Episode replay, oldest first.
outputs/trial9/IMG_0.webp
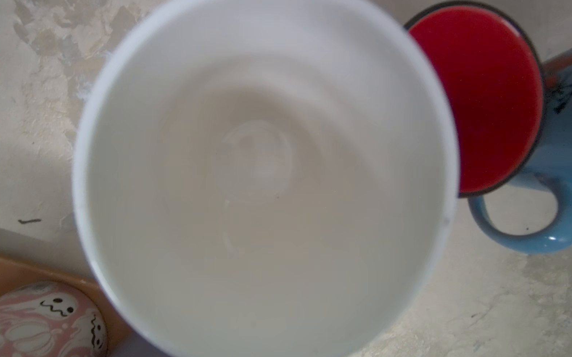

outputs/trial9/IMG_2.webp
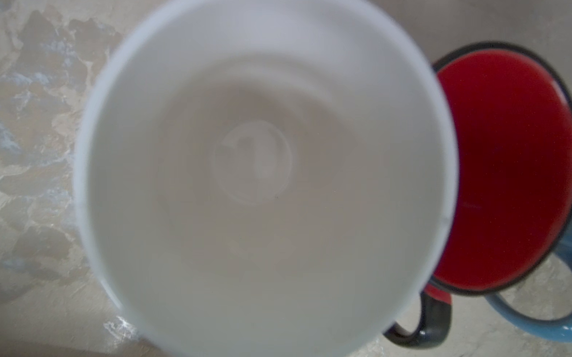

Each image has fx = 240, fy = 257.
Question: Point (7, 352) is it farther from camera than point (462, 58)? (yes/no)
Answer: yes

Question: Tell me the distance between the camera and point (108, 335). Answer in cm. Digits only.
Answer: 14.1

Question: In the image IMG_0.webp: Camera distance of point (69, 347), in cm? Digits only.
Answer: 13.5

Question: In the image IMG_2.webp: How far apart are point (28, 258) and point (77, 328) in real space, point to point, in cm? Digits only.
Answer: 4.9

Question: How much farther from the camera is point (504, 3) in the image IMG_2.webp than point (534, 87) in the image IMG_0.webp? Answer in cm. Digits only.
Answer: 7.3

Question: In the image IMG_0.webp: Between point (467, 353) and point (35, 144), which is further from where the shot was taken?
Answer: point (467, 353)

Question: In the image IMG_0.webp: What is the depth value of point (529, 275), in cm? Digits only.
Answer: 24.6

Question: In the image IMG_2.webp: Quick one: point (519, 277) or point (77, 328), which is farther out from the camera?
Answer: point (77, 328)

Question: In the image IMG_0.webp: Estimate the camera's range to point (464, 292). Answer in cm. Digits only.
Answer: 23.3

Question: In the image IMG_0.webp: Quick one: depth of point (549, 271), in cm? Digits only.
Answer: 25.0

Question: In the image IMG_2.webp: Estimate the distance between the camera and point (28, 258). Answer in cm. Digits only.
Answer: 12.7

